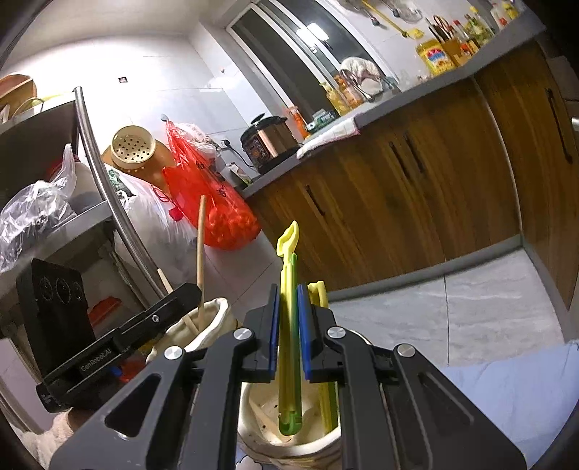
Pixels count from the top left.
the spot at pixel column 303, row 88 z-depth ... 135.6 cm
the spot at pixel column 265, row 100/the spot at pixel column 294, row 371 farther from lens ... the spot at pixel column 265, row 100
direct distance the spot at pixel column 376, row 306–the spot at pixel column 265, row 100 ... 142.8 cm
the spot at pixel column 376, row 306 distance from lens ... 99.1 cm
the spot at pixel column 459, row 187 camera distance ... 63.3 cm
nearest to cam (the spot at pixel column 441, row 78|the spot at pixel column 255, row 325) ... the spot at pixel column 255, row 325
